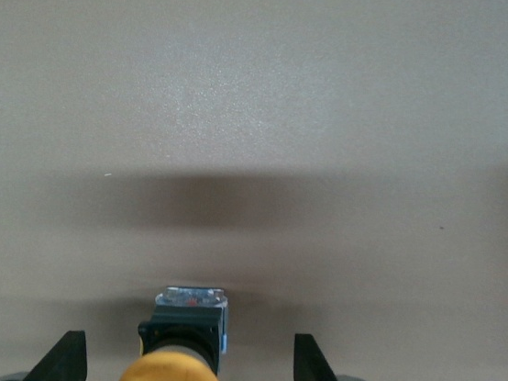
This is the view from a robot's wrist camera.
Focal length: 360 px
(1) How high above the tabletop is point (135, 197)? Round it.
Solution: about 0 inches
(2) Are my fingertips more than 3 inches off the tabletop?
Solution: no
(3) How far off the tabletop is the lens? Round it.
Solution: about 7 inches
